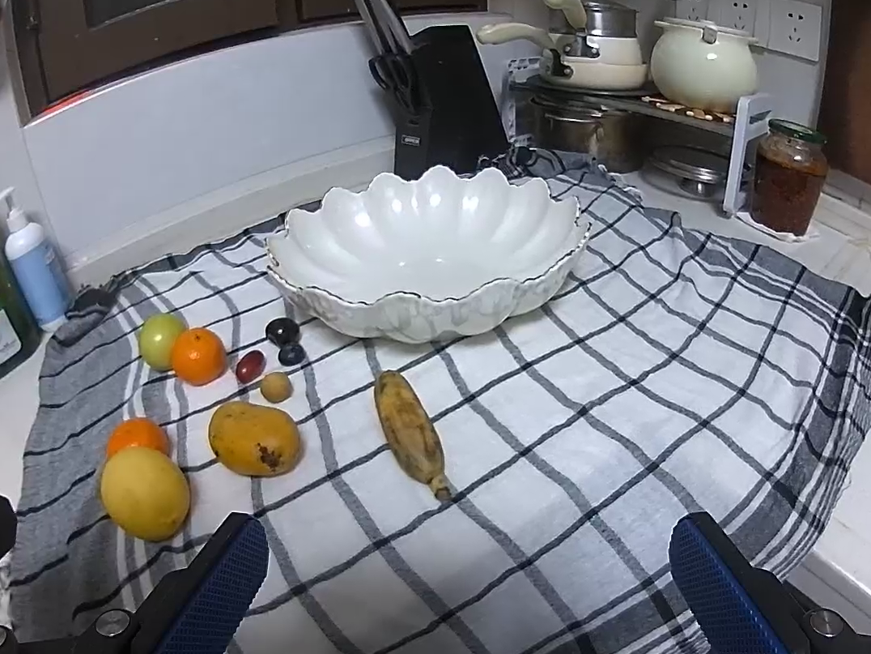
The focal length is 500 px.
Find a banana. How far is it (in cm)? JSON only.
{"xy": [408, 429], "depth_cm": 29.5}
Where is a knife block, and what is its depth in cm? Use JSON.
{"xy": [457, 130], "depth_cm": 64.3}
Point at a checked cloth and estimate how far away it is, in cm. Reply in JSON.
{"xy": [417, 652], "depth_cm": 22.2}
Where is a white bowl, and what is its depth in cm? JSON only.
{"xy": [439, 254], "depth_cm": 50.5}
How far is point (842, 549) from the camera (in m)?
0.229
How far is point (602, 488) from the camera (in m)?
0.292
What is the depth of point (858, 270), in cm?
49.3
